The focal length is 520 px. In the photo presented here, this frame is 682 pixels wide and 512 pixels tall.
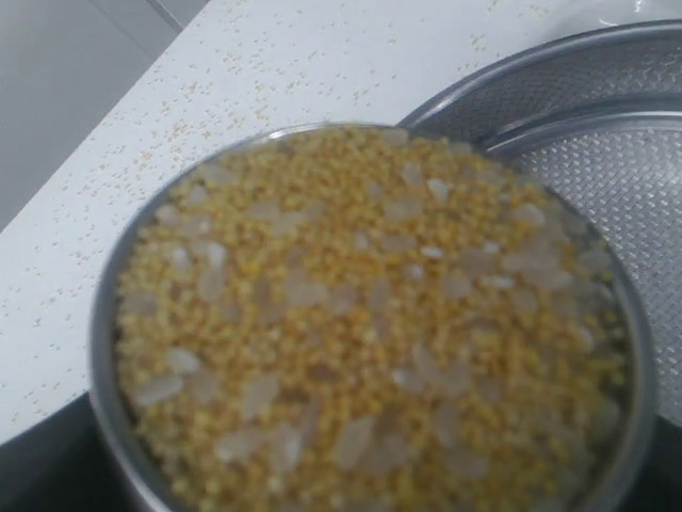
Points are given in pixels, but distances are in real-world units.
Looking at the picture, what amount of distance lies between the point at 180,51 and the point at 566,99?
10.54 inches

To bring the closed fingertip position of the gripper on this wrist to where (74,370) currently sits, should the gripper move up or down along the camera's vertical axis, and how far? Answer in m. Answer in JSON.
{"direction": "down", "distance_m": 0.043}

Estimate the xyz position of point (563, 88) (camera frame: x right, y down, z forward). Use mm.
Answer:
(83, -54, 197)

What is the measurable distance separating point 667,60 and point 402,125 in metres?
0.091

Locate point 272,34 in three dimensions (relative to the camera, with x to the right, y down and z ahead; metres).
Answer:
(-0.042, -0.124, 0.331)

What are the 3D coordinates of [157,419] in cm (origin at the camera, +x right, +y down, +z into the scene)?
(-2.3, 2.3, 6.6)

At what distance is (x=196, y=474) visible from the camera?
62 millimetres

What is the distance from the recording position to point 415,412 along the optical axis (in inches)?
2.59

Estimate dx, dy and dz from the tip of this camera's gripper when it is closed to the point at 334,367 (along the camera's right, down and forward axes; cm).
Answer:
(-0.2, -1.4, -5.1)

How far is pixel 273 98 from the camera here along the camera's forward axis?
306mm

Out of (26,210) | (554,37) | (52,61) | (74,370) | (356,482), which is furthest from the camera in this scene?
(52,61)

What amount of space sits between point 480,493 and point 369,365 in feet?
0.063

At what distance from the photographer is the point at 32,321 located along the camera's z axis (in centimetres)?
31.8

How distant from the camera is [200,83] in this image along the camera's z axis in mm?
342

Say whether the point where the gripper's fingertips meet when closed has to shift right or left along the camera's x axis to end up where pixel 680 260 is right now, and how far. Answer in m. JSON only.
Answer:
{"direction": "right", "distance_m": 0.117}

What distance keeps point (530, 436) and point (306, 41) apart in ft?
0.949

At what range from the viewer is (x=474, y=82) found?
0.627 ft

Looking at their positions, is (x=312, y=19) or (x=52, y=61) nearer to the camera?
(x=312, y=19)

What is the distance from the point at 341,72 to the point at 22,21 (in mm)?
632

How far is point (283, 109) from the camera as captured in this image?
0.298 meters

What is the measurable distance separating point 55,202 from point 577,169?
0.320 meters

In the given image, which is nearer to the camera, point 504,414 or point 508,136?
point 504,414

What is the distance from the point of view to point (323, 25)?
0.313 meters

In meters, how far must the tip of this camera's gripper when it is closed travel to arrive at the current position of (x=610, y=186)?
0.141

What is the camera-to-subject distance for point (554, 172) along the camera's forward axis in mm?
213

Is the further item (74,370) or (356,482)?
(74,370)

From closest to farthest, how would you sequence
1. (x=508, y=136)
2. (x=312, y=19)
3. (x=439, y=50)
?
(x=508, y=136), (x=439, y=50), (x=312, y=19)
